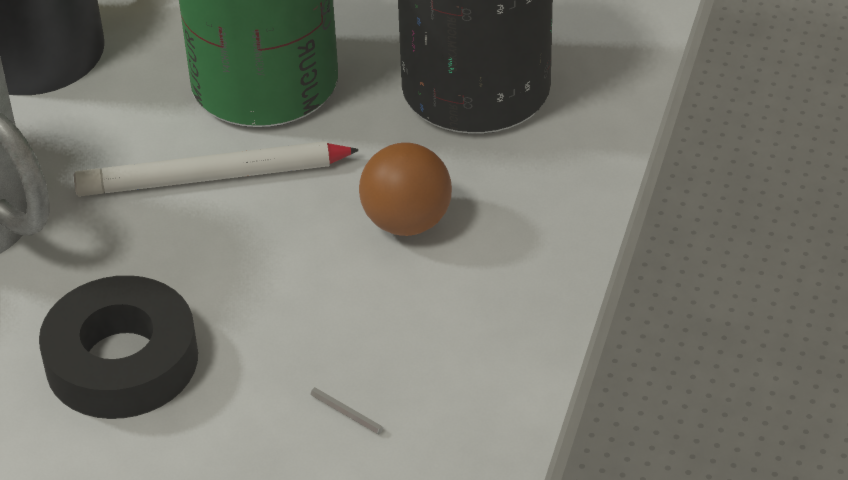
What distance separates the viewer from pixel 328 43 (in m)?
1.012

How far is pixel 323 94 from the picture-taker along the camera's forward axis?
102.6 centimetres

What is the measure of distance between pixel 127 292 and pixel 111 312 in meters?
0.011

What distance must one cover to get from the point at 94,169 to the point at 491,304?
0.668 feet

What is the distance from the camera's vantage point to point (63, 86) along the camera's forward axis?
1.049 meters

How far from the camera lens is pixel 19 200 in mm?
965

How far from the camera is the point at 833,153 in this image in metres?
1.930

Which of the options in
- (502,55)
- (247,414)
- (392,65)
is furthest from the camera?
(392,65)

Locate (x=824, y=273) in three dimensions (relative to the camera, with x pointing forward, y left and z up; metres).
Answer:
(1.823, -0.350, -0.029)

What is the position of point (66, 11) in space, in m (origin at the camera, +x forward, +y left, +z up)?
(1.022, 0.175, 0.112)

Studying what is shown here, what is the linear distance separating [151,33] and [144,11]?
19mm

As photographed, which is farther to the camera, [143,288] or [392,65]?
[392,65]

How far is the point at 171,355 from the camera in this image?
896 millimetres

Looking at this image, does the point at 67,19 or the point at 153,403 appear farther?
the point at 67,19

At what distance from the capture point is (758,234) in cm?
185.9

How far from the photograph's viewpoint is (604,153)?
1006 mm

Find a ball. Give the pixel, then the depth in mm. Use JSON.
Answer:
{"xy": [405, 189], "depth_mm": 939}

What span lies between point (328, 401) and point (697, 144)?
43.28 inches
